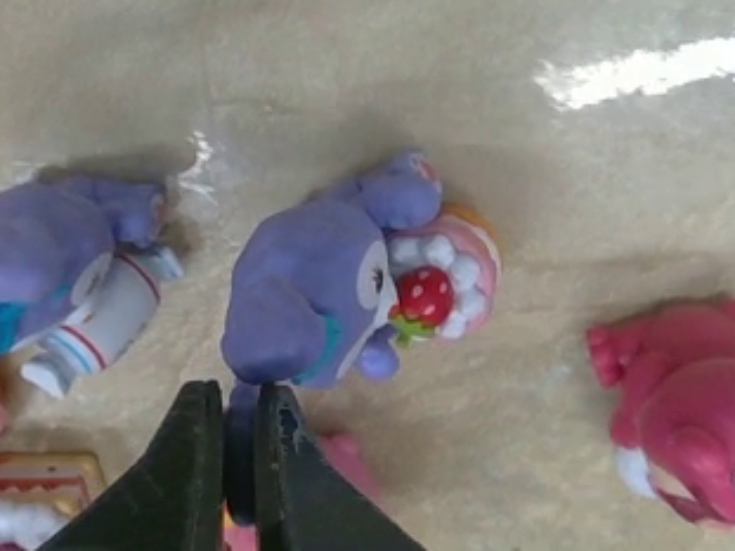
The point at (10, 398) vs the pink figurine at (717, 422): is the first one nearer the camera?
No.
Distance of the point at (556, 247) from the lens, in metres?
Approx. 0.219 m.
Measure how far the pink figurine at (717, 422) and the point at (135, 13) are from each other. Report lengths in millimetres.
Approx. 145 mm.
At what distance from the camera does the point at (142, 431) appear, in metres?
Approx. 0.250 m.
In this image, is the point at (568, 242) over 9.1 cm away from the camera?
Yes.
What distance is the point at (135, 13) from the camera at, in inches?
Approx. 7.9 in.
